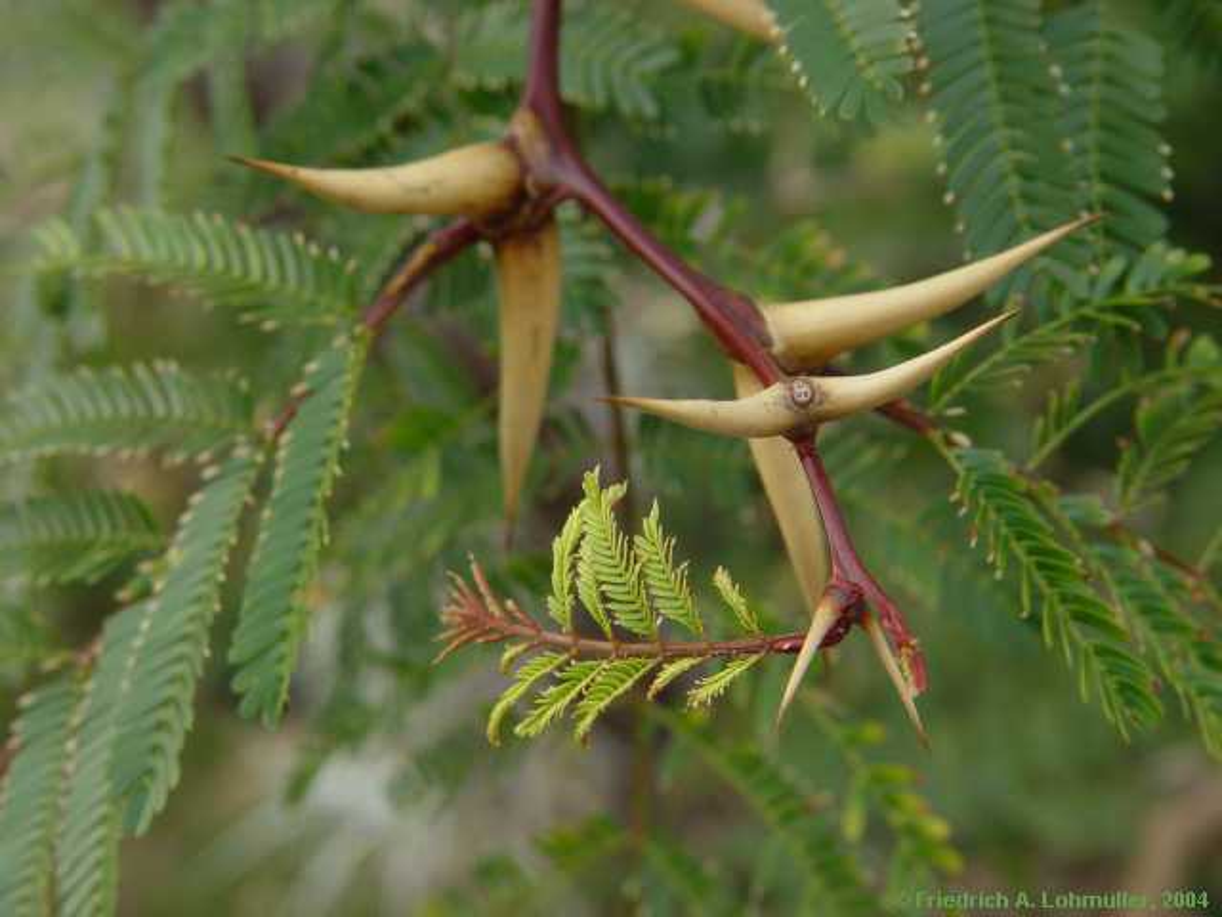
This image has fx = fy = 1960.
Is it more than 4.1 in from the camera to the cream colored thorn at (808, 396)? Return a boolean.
true

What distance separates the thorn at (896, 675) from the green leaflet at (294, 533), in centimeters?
9.0 cm

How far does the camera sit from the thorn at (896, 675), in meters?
0.204 m

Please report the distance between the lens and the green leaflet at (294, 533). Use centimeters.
25.8 cm

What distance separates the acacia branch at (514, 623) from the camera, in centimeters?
21.9 cm

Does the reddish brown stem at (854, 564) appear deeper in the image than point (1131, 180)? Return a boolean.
false

